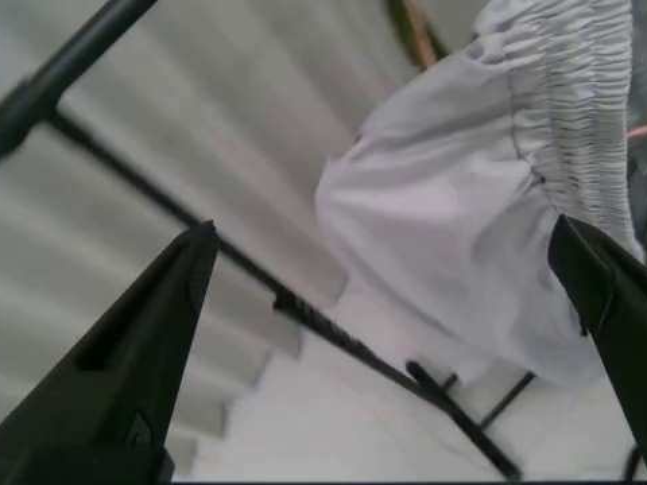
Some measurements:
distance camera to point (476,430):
42 inches
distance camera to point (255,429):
59 inches
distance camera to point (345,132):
50 inches
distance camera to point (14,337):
43 inches
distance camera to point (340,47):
45 inches
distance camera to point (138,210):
44 inches
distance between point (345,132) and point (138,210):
24 inches
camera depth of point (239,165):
45 inches
